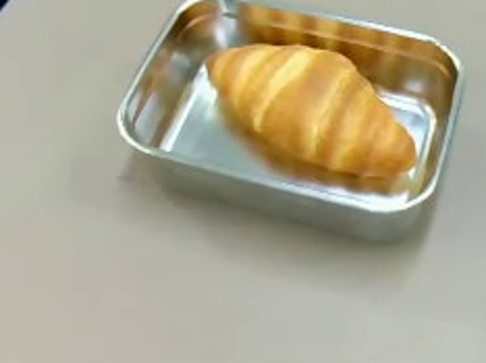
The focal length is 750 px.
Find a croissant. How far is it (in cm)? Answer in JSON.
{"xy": [302, 98], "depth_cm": 43.6}
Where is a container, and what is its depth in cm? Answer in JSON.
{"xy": [173, 119], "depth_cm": 47.4}
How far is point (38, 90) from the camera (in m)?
0.495
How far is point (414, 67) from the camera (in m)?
0.469
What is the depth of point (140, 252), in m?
0.431
